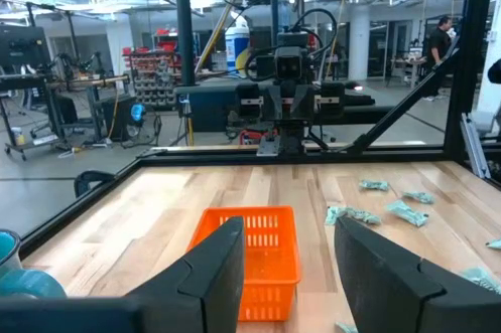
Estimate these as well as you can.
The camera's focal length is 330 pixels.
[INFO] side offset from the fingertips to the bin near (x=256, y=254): 15 mm to the left
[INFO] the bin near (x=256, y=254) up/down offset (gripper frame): 134 mm down
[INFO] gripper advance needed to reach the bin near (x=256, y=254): 188 mm
